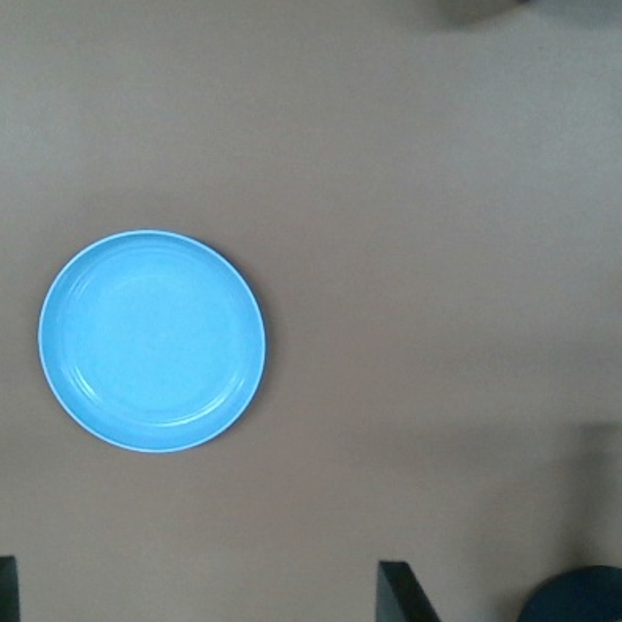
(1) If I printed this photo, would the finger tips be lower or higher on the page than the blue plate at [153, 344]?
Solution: lower
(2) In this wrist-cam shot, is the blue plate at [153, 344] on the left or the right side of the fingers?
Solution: left
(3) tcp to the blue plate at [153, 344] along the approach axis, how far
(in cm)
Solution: 39.3 centimetres
